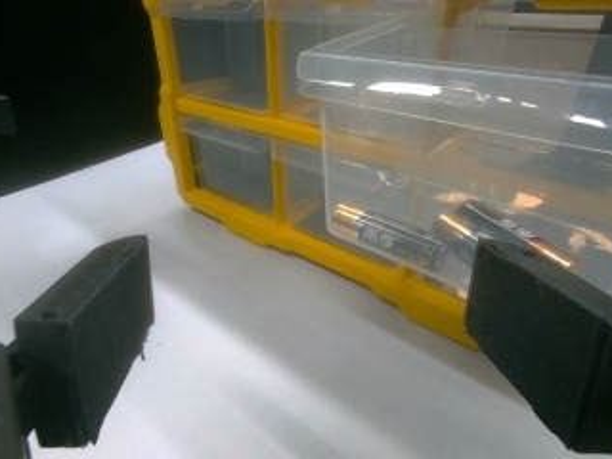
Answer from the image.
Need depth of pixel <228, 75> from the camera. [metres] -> ~0.333 m
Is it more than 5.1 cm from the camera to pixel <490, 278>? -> yep
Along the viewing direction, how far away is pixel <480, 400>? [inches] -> ~9.7 in
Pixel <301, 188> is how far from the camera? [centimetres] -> ~33.9 cm
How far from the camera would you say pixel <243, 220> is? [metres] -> ~0.378 m
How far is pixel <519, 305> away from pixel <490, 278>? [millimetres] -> ~9 mm
